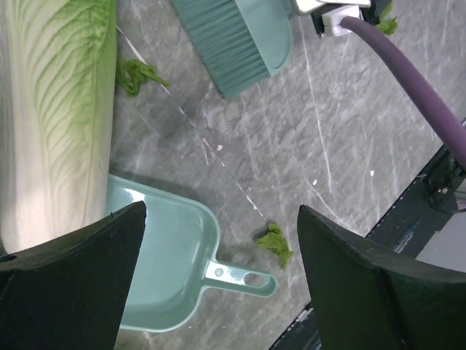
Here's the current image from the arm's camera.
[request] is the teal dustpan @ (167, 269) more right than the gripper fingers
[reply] no
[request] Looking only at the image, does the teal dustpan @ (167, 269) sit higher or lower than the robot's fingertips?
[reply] lower
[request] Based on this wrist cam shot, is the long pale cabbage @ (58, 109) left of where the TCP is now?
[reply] yes
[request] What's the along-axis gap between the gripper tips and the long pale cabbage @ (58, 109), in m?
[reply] 0.071 m
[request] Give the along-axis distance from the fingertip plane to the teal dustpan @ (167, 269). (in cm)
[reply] 3.7 cm
